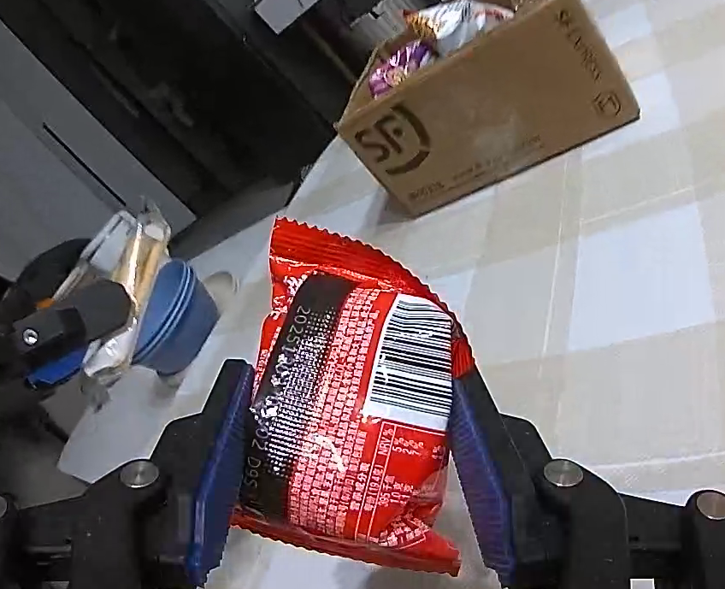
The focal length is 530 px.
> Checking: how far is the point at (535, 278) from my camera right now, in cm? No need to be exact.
31cm.
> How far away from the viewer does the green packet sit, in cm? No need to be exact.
No green packet in this image.
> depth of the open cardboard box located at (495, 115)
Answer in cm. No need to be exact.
36cm.
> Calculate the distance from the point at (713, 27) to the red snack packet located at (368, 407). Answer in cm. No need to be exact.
43cm.
